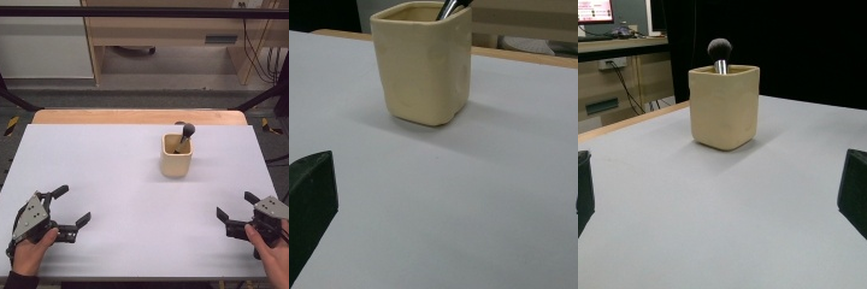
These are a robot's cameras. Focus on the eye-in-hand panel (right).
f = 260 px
(1) Is the cup at (724, 106) small enough across to fit a 40 millimetres opening? True or false?
Solution: false
(2) From the camera, how far is the cup at (724, 106)? Roughly is fine. Say it as you would aloud.
Solution: three hundred forty-five millimetres
(3) Work out how far the brush at (719, 54) is from the camera's viewpoint. Roughly is fine. Say it as you would aloud.
Solution: three hundred ninety-seven millimetres
(4) distance the cup at (724, 106) and the brush at (719, 54)
Roughly is fine. Say it as you would aloud.
Solution: one hundred one millimetres
